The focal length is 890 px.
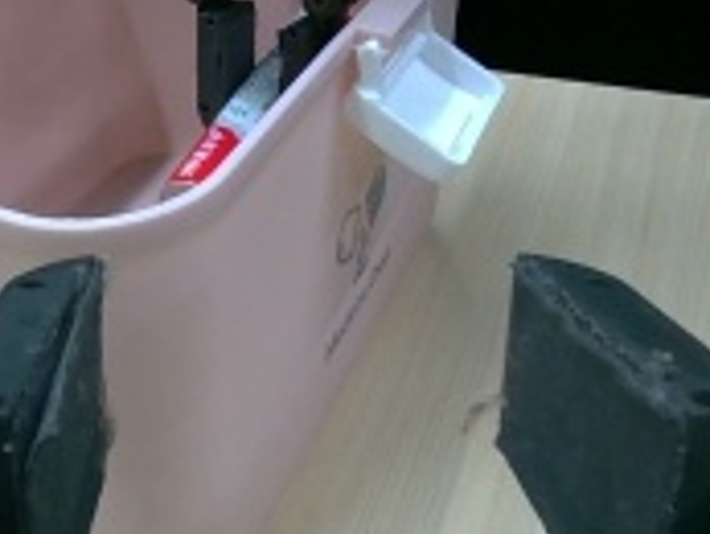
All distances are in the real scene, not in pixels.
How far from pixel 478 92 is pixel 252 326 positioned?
0.310ft

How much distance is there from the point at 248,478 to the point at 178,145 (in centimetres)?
21.9

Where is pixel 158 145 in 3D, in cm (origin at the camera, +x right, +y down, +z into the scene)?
(-9.1, -5.6, 40.1)

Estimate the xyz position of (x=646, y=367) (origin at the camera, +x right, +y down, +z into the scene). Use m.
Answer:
(0.025, 0.009, 0.081)

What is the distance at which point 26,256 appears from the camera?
14.5 cm

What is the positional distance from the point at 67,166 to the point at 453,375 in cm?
18.2

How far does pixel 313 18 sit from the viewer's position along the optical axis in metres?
0.252

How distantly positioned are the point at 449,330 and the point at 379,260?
0.047 meters

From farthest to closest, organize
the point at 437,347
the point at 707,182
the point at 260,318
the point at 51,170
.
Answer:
the point at 707,182, the point at 51,170, the point at 437,347, the point at 260,318

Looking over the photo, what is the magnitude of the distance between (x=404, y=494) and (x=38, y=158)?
19.6 cm

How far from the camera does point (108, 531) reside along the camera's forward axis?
0.204 m

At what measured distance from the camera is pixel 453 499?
10.34 inches

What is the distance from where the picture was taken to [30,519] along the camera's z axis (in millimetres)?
70

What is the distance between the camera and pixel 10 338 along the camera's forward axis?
0.080 m

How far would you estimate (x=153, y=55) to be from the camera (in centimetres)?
37.8

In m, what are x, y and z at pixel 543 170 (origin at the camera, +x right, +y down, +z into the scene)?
(0.081, -0.042, 0.405)

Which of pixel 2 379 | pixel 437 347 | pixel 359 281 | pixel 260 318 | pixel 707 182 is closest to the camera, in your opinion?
pixel 2 379

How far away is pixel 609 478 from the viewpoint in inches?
3.32

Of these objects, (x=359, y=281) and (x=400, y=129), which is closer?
(x=400, y=129)

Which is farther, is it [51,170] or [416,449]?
[51,170]

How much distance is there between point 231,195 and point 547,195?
251 mm

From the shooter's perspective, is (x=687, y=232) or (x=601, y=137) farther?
(x=601, y=137)

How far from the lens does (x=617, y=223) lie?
0.373m
